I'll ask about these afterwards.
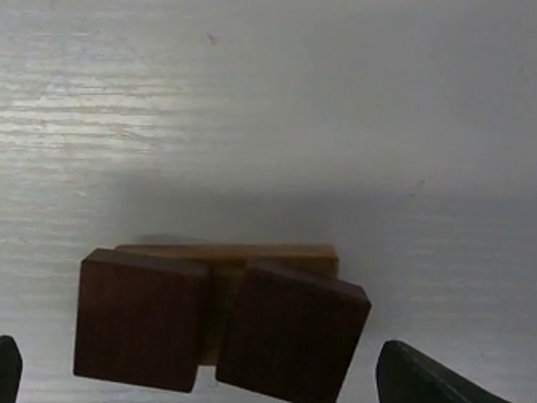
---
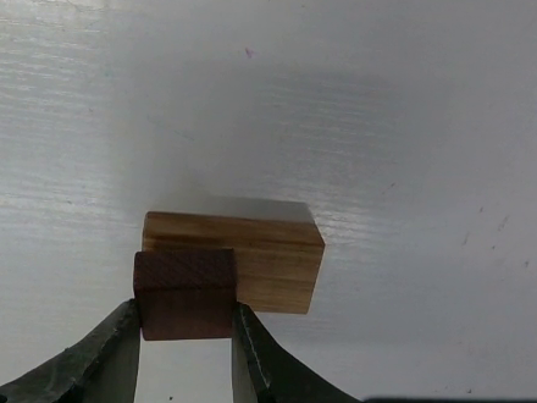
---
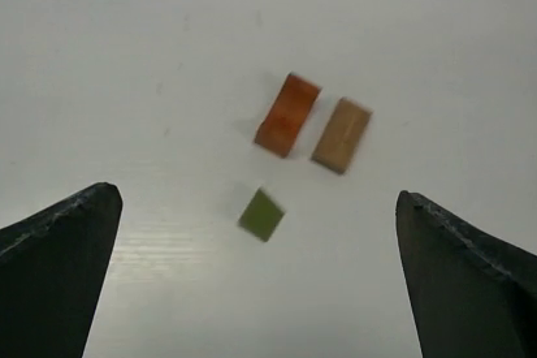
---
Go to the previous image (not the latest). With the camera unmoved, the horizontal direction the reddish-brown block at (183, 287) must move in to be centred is right.
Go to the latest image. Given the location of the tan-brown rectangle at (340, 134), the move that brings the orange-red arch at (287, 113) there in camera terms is 1.7 inches right, 0.7 inches down and 0.0 inches back.
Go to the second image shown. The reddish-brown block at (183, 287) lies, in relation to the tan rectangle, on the left side of it in the image.
